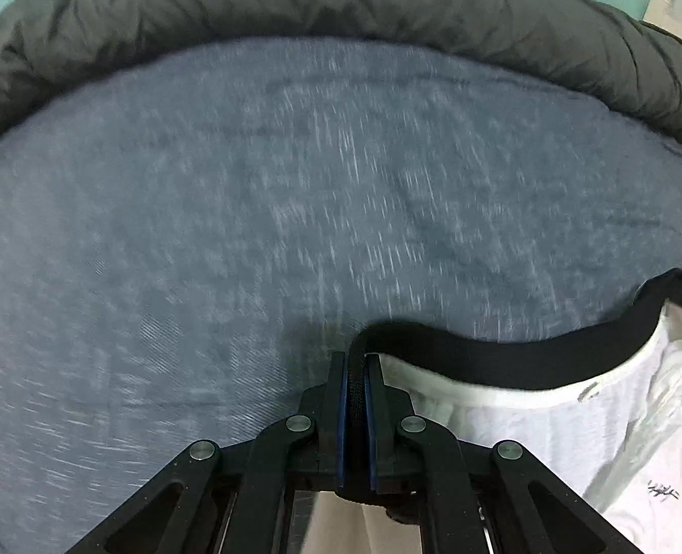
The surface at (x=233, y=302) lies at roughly 15 centimetres from the camera.
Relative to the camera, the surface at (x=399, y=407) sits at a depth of 9 centimetres.
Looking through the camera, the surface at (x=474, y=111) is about 26 centimetres away.
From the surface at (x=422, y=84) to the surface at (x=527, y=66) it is 21 centimetres.
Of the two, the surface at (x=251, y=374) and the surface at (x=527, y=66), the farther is the surface at (x=527, y=66).
